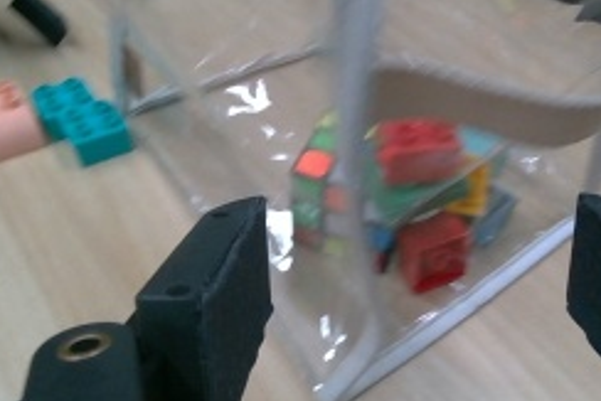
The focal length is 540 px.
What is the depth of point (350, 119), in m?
0.123
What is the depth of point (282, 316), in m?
0.265
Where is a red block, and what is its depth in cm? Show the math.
Pixel: (432, 237)
Endpoints: (400, 264), (465, 240)
Apparent span = √((465 − 400)² + (264 − 240)²) = 69 px
Actual span ≈ 3.5 cm
Depth = focal length × actual span / apparent span = 540 × 3.5 / 69 = 27.4 cm
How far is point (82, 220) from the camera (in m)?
0.291
